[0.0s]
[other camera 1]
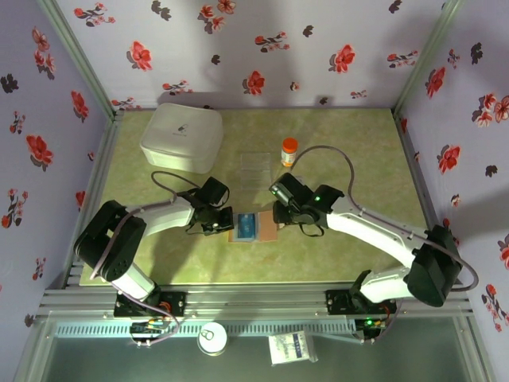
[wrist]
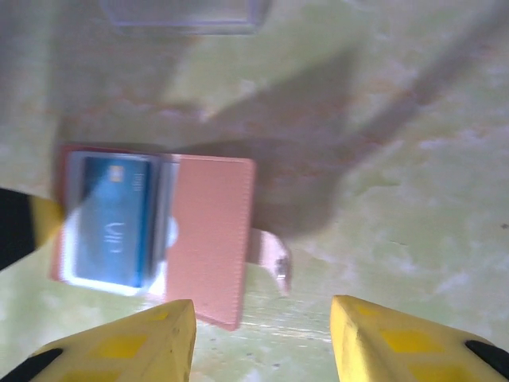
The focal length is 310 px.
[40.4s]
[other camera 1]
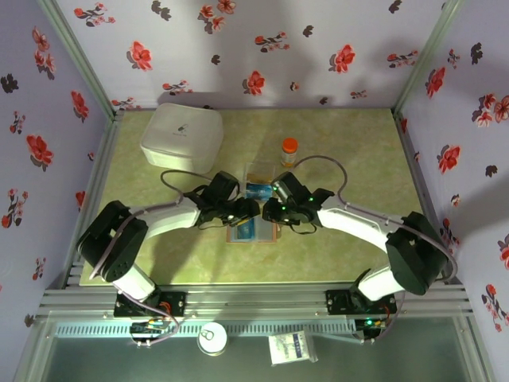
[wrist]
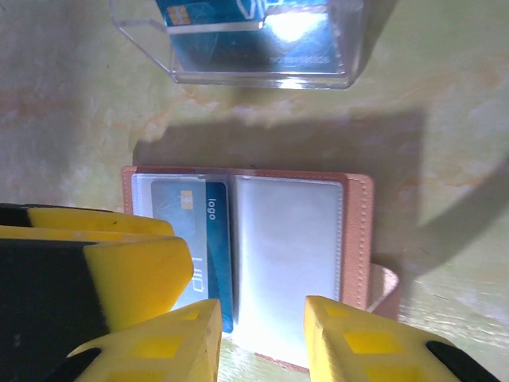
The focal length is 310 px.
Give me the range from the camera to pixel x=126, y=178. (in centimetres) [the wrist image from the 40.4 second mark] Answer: Roughly 20.7cm from the viewpoint.
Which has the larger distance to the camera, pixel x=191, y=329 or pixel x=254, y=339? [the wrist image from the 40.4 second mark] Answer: Farther: pixel x=254, y=339
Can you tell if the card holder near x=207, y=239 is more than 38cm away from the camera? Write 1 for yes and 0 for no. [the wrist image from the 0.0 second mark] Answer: 0
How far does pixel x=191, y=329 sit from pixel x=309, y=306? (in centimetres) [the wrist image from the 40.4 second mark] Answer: Around 3.2cm, point to point.
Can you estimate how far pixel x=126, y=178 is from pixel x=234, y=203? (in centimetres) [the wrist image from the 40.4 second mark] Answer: Estimated: 9.0cm.
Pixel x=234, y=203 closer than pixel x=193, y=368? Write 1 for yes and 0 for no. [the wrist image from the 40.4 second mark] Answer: 0
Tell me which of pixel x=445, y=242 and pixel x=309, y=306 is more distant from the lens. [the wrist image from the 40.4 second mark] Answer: I think pixel x=445, y=242.
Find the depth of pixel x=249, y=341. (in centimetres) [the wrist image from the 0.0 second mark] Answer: I'd estimate 21.5cm.
